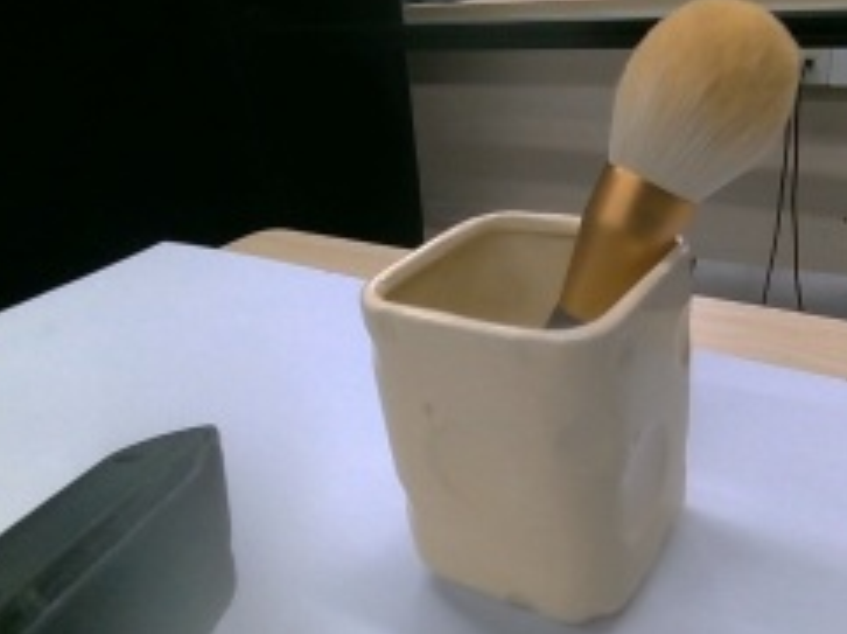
Input: If you stood behind the camera looking the way it points, which hand would be on the side of the copper ferrule: right or left?
Output: right
Input: Suppose the picture is drawn on a screen starting at its bottom row. Which shows up first, the cup or the copper ferrule?
Output: the cup
